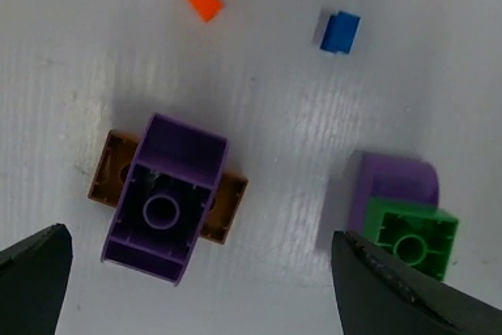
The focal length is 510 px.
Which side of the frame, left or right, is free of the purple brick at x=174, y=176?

right

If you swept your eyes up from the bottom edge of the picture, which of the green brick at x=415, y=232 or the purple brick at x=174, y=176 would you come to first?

the green brick

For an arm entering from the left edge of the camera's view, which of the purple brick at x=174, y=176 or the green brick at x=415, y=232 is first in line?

the purple brick

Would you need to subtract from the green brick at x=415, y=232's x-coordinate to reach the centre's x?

yes

